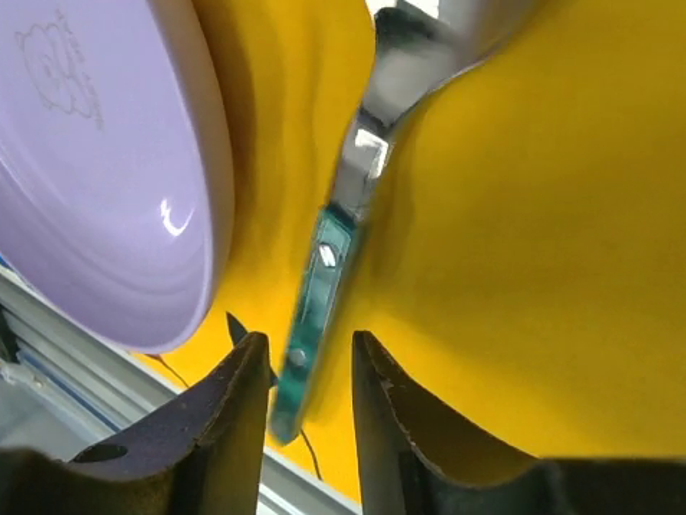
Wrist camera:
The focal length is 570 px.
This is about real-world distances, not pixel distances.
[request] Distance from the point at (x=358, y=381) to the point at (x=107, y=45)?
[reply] Somewhere around 123 millimeters.
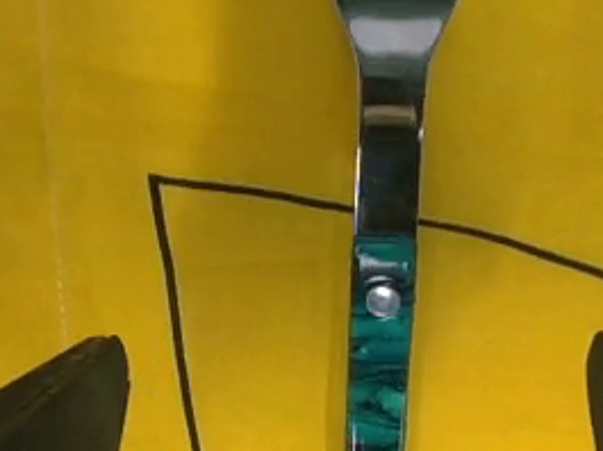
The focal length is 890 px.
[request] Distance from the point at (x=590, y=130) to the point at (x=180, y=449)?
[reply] Somewhere around 107 millimeters.
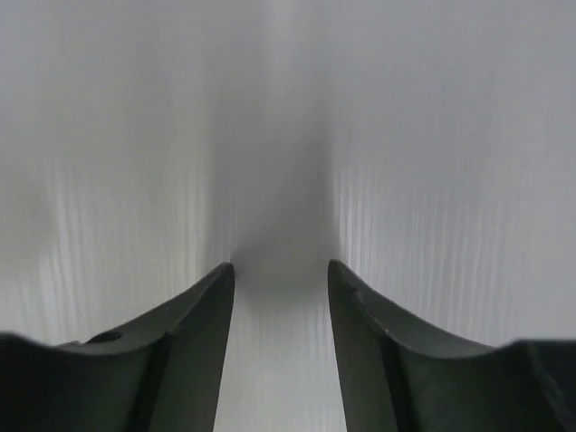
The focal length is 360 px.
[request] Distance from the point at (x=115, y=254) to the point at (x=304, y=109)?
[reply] Somewhere around 84 millimeters.
